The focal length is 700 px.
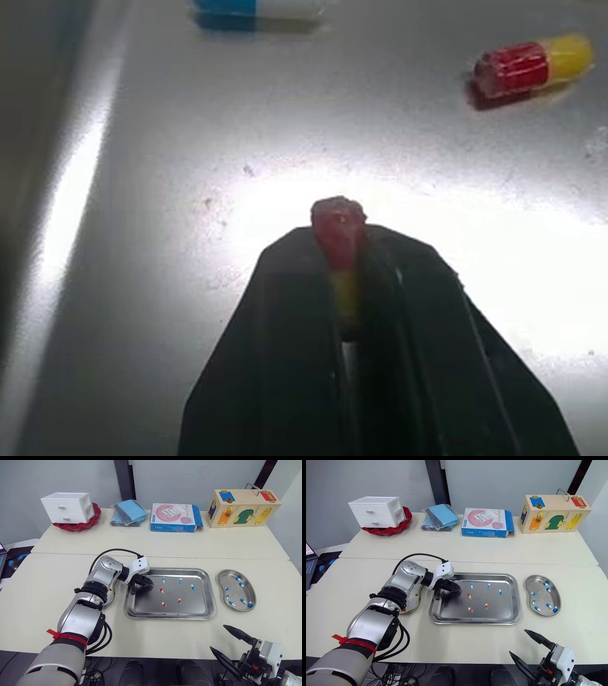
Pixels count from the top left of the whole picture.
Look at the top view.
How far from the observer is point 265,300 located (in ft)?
0.245

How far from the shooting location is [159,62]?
0.110 meters

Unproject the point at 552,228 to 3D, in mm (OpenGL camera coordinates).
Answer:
(38, 0, -107)

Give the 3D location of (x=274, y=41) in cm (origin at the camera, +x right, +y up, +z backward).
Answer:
(-0.5, 3.1, -11.3)

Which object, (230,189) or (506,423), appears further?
(230,189)

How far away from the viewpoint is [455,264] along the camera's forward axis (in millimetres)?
105

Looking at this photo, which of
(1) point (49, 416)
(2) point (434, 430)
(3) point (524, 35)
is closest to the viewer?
(2) point (434, 430)

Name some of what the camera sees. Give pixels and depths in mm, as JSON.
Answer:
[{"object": "red-yellow capsule", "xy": [338, 228], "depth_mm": 95}]

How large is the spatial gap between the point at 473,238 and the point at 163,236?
0.046 metres

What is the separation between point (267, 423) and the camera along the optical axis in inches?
2.46

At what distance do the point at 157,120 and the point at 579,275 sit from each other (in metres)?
0.068

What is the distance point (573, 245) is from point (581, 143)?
0.018 metres

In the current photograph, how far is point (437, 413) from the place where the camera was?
0.211 ft

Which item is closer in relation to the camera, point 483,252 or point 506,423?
point 506,423

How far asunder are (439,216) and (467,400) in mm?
45

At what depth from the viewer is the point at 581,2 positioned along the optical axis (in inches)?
4.82

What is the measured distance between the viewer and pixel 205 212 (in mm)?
102

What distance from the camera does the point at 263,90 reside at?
4.34 inches
